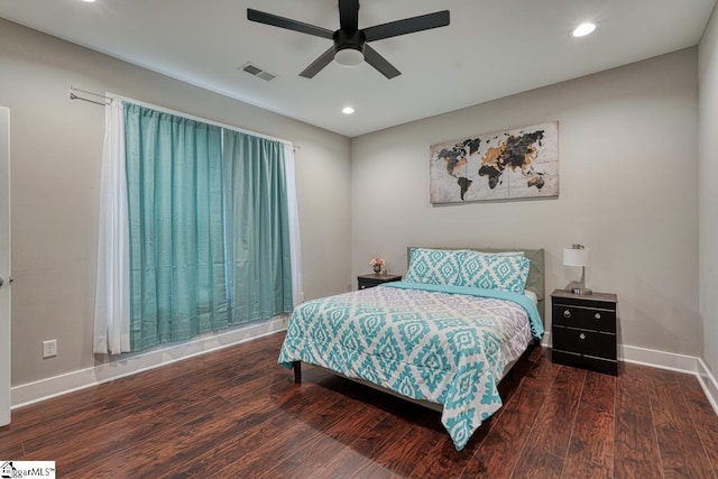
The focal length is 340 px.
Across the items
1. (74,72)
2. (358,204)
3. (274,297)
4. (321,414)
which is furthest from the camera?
(358,204)

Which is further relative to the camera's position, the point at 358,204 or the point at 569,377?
the point at 358,204

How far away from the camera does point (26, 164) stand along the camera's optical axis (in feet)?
8.38

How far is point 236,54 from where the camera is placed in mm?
2957

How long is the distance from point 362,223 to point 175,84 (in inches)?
119

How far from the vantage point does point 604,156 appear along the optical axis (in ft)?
10.9

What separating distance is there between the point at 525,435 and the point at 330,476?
1207 mm

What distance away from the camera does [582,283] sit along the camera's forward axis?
343cm

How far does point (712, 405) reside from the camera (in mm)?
2346

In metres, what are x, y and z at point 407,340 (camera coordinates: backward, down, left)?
(-2.18, 0.65, -0.32)

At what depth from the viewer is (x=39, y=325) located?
2.61 metres

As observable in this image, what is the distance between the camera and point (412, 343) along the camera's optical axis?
84.8 inches

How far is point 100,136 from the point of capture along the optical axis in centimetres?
292

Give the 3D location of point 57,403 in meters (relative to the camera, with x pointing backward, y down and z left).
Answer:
(-2.55, 1.24, 2.29)

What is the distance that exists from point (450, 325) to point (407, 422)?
705 millimetres

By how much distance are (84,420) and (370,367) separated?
2.00 meters

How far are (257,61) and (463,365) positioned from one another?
3.03m

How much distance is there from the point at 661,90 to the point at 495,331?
2.82 m

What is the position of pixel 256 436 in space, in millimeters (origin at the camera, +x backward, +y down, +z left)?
(-2084, 1224, 636)

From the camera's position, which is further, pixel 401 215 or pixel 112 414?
pixel 401 215

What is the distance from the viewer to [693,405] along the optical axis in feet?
7.79

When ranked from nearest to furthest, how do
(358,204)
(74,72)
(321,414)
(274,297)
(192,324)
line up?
(321,414)
(74,72)
(192,324)
(274,297)
(358,204)
